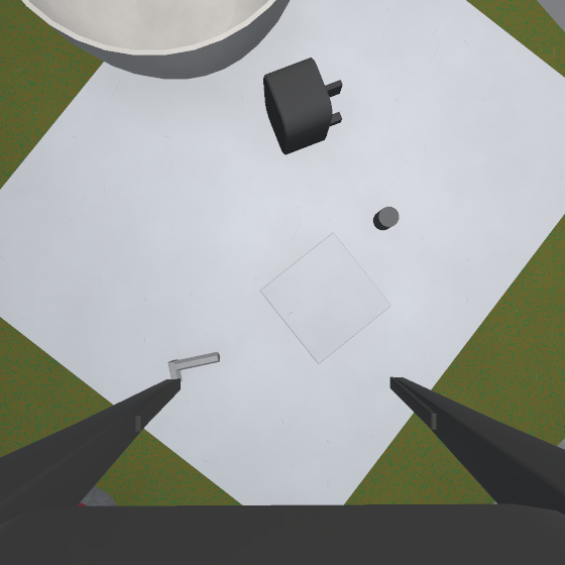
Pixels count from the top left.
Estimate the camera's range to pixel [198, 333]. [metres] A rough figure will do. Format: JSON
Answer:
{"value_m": 0.20}
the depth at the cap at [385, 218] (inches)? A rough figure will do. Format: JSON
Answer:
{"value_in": 8}
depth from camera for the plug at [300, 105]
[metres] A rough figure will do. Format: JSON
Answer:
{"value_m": 0.17}
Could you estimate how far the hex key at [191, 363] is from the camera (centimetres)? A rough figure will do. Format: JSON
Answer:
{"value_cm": 20}
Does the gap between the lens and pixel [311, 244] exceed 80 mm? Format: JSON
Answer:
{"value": true}
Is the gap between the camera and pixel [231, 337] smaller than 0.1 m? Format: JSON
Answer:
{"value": false}
